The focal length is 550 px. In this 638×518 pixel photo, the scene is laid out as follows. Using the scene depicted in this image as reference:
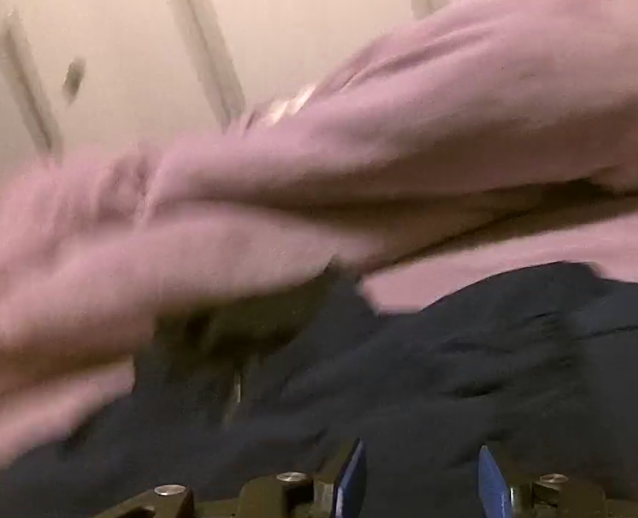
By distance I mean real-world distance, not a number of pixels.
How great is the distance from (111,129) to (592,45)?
2078 mm

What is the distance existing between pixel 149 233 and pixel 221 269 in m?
0.110

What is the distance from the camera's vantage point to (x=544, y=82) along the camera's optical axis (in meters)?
0.410

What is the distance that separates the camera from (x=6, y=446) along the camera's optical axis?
56.0 cm

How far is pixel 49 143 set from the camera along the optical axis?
7.164 feet

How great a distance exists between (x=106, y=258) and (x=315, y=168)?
0.260 meters

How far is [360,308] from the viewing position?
409mm

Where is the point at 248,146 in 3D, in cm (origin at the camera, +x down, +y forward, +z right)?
(-11.5, 55.9, -7.5)

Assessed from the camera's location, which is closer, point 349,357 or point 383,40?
point 349,357

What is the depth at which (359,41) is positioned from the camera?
190.6 cm

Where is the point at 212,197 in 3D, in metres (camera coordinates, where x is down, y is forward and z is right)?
(-0.065, 0.569, -0.112)

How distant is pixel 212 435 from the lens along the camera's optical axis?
36.6cm

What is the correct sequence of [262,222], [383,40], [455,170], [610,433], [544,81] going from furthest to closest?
1. [383,40]
2. [262,222]
3. [455,170]
4. [544,81]
5. [610,433]

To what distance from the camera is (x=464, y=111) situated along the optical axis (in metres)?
0.440

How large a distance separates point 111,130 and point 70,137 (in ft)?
0.683

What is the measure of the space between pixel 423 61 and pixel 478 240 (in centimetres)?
17.8

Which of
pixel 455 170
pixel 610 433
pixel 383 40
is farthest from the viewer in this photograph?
pixel 383 40

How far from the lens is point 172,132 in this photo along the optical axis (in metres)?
2.118

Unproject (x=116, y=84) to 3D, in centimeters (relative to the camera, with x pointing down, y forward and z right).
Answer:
(-71.0, 205.3, -83.4)

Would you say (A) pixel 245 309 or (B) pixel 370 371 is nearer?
(B) pixel 370 371

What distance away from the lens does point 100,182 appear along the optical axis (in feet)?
2.290

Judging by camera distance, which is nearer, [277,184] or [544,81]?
[544,81]

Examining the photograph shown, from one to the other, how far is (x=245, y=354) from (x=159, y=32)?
1.867 m
